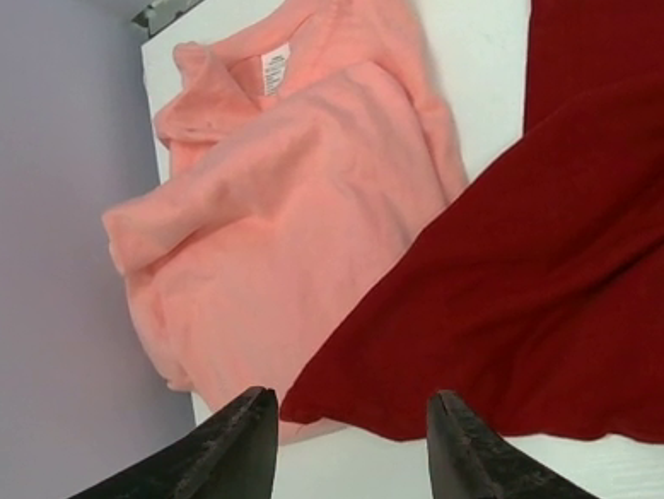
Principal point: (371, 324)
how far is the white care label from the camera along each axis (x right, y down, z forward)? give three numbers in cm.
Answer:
(-6.7, -17.8, 45.4)
